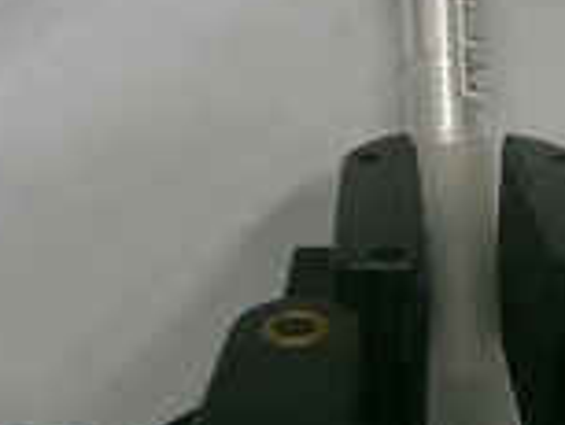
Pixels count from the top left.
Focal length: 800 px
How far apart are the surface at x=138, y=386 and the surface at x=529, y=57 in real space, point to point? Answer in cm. 7.6 centimetres.
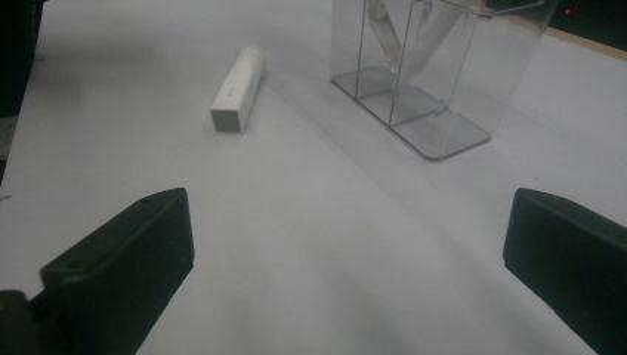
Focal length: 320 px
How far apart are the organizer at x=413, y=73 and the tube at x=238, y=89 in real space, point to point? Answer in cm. 11.4 centimetres.
